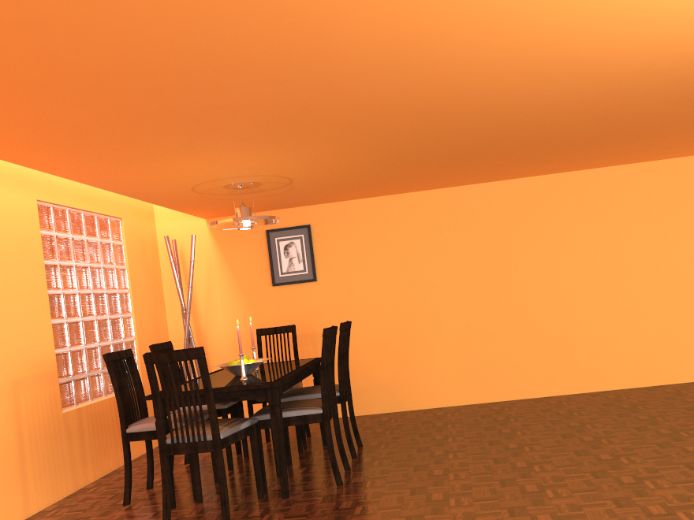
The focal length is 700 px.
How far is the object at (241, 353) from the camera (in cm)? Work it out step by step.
Opposite edges: (238, 320), (244, 380)
True size ≈ 31.9 cm
Size in pixels = √((244 − 238)² + (380 − 320)²) = 60 px
Depth = focal length × true size / size in pixels = 700 × 31.9 / 60 = 372.2 cm
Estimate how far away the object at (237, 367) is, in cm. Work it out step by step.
Opposite edges: (217, 365), (263, 362)
True size ≈ 26.3 cm
Size in pixels = √((263 − 217)² + (365 − 362)²) = 46 px
Depth = focal length × true size / size in pixels = 700 × 26.3 / 46 = 400.2 cm
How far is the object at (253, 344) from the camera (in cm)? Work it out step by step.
Opposite edges: (250, 317), (255, 360)
True size ≈ 26.6 cm
Size in pixels = √((255 − 250)² + (360 − 317)²) = 43 px
Depth = focal length × true size / size in pixels = 700 × 26.6 / 43 = 433.0 cm
